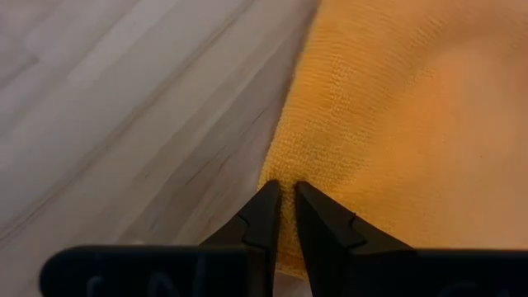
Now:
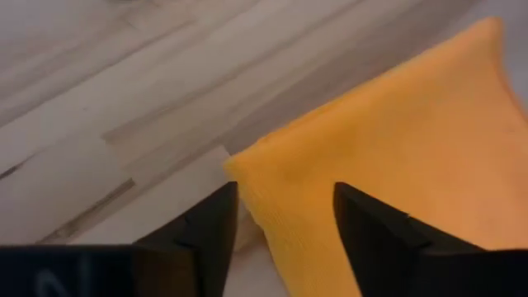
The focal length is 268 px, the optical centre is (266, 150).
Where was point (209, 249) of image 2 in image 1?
on the gripper
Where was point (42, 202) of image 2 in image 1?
out of view
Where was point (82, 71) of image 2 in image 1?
out of view
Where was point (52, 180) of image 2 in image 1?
out of view
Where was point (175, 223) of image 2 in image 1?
on the gripper
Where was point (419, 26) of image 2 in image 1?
out of view
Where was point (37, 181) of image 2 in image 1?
out of view
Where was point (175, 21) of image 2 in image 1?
out of view
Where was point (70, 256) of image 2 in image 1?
on the gripper
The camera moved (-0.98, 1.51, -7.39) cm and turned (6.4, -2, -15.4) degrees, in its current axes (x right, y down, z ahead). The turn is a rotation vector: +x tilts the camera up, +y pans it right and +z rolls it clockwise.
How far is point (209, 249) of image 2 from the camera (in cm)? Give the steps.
In image 1: it moves with the camera, so can't triangulate
Depth by eye ≈ 6.7 cm
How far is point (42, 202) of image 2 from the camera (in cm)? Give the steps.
In image 1: out of view, so can't triangulate
Depth by eye ≈ 13.4 cm
